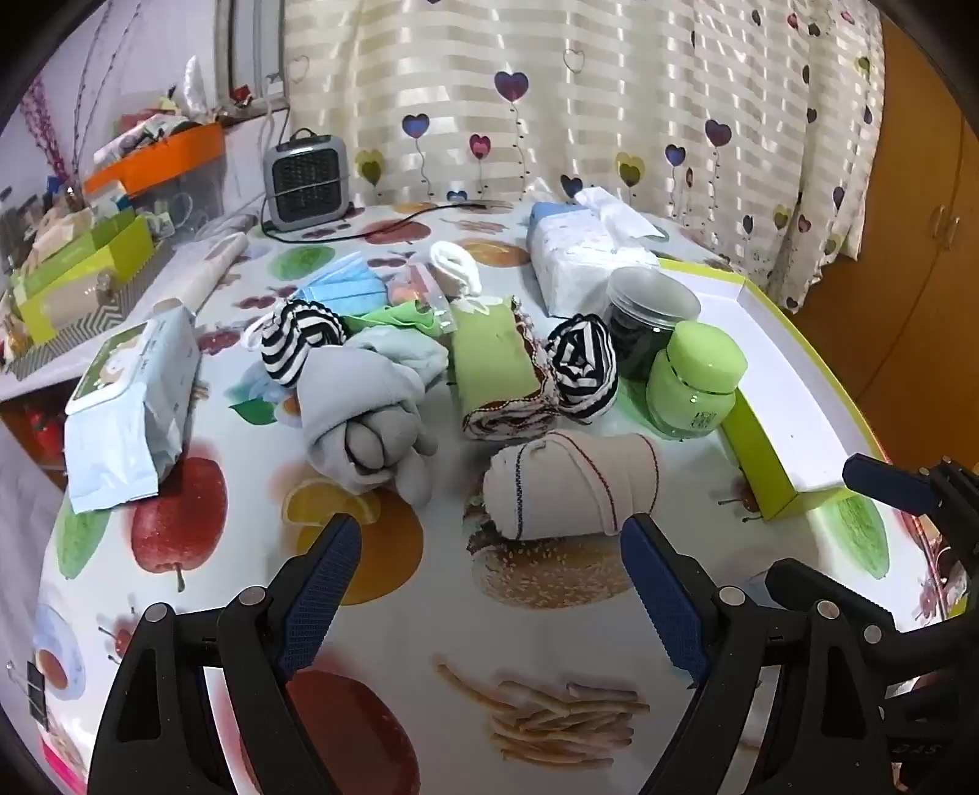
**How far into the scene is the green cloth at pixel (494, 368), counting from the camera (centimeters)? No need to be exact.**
Roughly 20 centimeters.

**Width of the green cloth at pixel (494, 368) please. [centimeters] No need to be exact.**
About 4 centimeters, judging by the image.

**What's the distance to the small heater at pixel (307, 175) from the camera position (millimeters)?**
Approximately 386 millimeters.

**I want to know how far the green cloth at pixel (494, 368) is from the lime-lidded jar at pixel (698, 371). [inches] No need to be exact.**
I get 4 inches.

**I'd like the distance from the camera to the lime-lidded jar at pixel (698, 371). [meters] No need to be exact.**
Somewhere near 0.18 meters.

